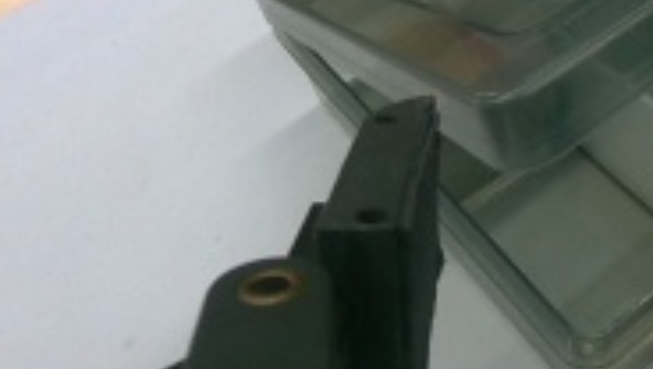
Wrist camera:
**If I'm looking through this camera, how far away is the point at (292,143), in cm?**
24.0

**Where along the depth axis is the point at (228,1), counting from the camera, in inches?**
11.4

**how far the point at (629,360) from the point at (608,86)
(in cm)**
5.7

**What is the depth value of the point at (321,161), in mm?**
233

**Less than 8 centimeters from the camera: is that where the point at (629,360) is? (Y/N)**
N

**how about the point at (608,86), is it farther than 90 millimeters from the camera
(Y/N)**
Y

